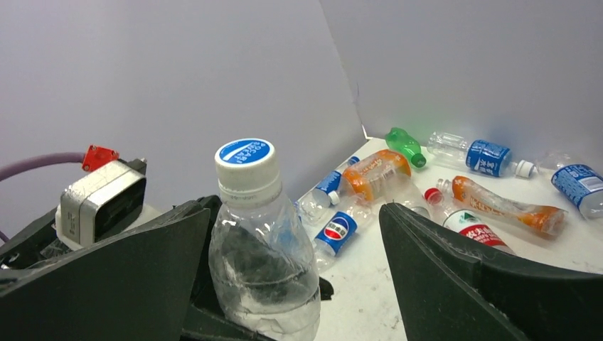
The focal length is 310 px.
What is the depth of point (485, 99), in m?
0.62
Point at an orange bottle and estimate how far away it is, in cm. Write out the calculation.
Location: (369, 174)
Edges: (353, 188), (406, 159)
Apparent size = sqrt((406 - 353)^2 + (188 - 159)^2) = 60 px
Real size: about 13.9 cm
Distance = focal length * real size / apparent size = 310 * 13.9 / 60 = 71.8 cm
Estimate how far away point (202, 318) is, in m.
0.18
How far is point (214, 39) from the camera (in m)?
0.67
